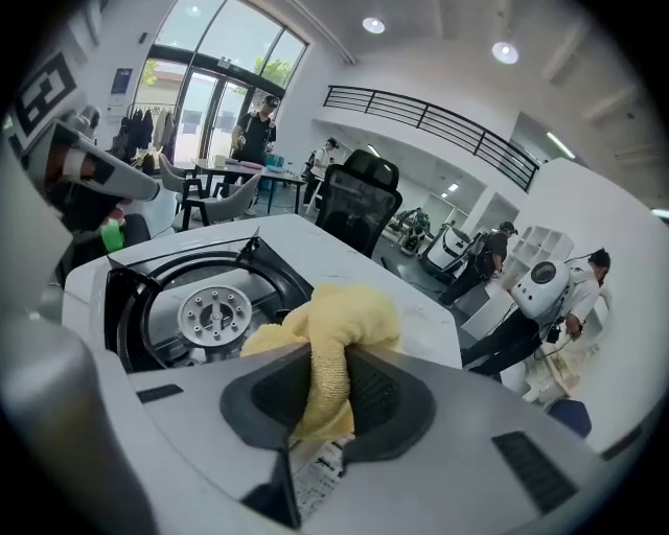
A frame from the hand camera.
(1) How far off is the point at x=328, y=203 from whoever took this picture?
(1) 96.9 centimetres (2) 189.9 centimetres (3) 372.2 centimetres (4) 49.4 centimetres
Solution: (1)
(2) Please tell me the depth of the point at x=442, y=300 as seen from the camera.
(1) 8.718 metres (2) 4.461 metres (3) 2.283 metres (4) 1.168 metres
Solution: (3)
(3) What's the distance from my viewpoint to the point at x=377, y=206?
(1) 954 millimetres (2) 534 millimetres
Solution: (1)
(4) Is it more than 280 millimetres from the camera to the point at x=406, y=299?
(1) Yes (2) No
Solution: (1)
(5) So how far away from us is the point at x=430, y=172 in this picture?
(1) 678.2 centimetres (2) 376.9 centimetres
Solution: (2)
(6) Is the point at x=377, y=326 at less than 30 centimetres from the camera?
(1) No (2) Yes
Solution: (2)
